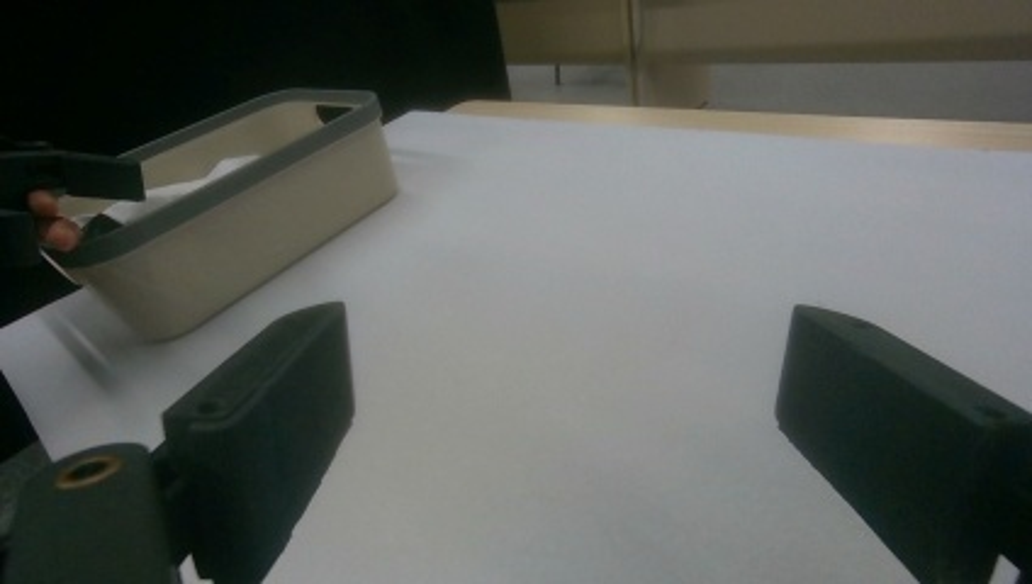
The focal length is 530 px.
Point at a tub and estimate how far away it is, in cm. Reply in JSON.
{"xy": [244, 232], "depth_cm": 39.0}
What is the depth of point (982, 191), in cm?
32.9
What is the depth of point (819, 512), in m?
0.196
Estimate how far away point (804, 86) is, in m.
2.211
